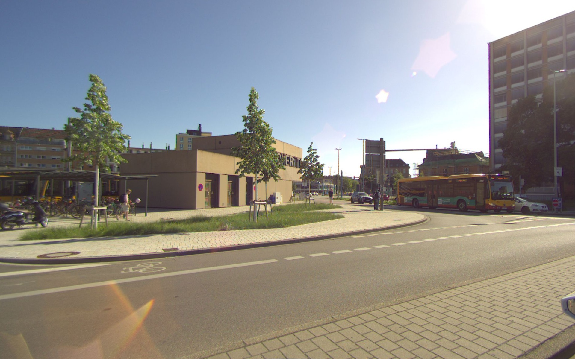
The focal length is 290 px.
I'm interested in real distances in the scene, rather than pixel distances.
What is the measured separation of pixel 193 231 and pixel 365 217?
9364mm

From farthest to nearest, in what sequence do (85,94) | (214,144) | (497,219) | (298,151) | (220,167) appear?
(298,151)
(214,144)
(220,167)
(497,219)
(85,94)

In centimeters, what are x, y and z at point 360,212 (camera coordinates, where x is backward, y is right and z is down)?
(-2004, 479, 199)

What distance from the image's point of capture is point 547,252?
6819 millimetres

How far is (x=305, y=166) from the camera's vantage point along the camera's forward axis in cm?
2718

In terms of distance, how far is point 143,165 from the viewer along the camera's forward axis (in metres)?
25.6

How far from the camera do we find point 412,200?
31.7 m

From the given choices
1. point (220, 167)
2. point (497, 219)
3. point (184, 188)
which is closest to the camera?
point (497, 219)

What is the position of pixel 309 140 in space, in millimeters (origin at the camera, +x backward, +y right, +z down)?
(-26413, 1776, -3552)

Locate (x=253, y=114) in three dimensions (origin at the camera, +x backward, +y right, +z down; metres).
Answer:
(-13.93, -1.70, -3.04)

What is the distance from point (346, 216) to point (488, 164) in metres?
73.3

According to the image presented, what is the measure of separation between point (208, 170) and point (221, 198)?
2.88 meters

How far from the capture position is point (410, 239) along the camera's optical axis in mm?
8778

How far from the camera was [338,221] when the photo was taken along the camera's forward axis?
538 inches

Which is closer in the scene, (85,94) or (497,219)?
(85,94)

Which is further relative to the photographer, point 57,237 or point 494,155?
point 494,155

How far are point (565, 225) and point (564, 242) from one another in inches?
228

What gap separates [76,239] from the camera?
8.88 meters

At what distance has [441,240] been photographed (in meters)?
8.61

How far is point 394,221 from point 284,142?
26.5 m

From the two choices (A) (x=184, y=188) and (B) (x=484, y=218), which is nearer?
(B) (x=484, y=218)

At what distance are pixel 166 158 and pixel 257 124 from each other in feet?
45.3

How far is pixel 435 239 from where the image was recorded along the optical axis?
868cm
